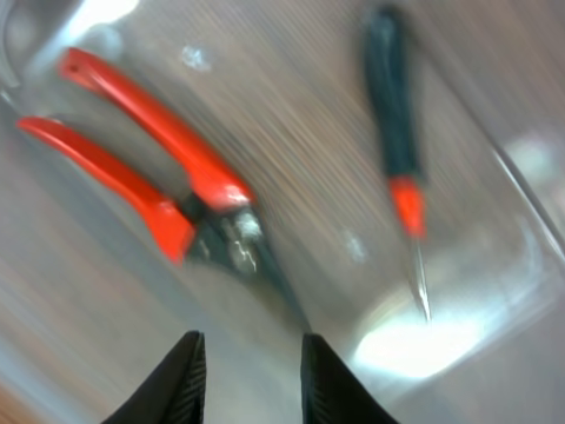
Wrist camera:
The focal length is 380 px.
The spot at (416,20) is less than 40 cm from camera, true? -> yes
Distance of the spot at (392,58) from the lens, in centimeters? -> 17.1 cm
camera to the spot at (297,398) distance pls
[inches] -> 8.7 in
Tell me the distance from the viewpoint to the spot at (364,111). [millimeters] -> 184 mm
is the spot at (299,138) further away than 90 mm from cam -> yes
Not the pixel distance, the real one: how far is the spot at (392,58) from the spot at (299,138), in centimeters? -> 5.3 cm
